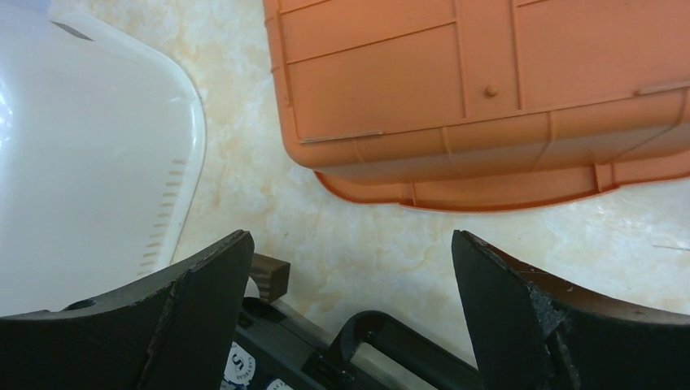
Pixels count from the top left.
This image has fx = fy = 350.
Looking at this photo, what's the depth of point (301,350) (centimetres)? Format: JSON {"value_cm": 26.8}
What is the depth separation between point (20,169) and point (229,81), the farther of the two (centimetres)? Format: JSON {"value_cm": 8.8}
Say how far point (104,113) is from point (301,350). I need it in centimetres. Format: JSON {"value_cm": 24.1}
